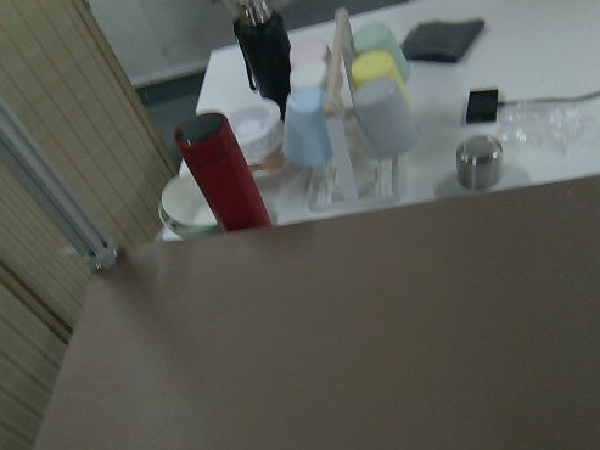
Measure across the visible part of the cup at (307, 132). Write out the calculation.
Actual span: about 9.7 cm
Opposite edges: (307, 89), (307, 166)
Span in the image = 166 - 89 = 77 px
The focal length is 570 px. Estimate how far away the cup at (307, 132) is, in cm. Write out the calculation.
Distance from the camera = focal length * actual span / span in the image = 570 * 9.7 / 77 = 71.8 cm
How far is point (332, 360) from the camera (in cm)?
52.2
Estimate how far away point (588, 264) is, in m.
0.51
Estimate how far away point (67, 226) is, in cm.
64.1
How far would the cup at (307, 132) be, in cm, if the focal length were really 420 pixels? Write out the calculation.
Distance from the camera = focal length * actual span / span in the image = 420 * 9.7 / 77 = 52.9 cm
